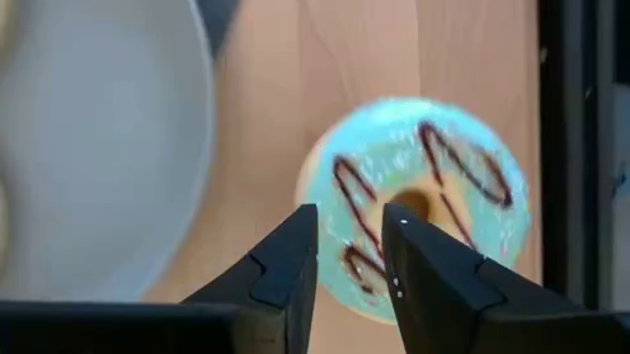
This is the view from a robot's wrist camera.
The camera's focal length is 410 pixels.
sideways move needed to align with the grey plate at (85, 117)? Give it in cm. Answer in JSON. Positive means right.
Answer:
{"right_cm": -8.7}
Would moving the gripper 2 centimeters in its pointing direction leave it still before the grey plate? Answer in JSON.
Answer:
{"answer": true}
The grey plate: how far above or below the gripper axis, as the wrist camera sees it? Give it in cm. Answer in JSON. Count down as positive.
Answer:
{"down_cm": -1.7}
